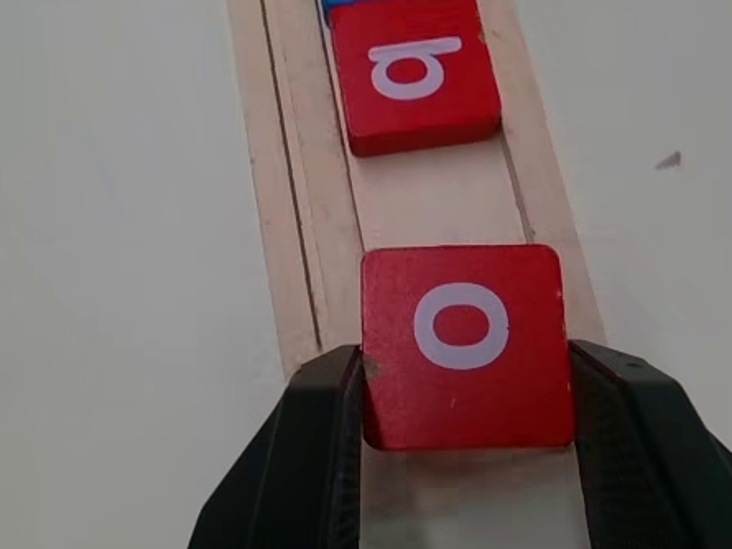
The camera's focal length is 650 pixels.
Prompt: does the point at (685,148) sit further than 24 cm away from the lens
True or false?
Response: false

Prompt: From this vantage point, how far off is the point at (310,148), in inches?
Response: 5.2 in

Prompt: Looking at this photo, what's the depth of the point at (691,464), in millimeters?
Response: 64 mm

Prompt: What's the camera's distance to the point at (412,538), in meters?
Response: 0.109 m

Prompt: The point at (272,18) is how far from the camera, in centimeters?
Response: 13.9 cm

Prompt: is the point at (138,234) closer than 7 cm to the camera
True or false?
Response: false

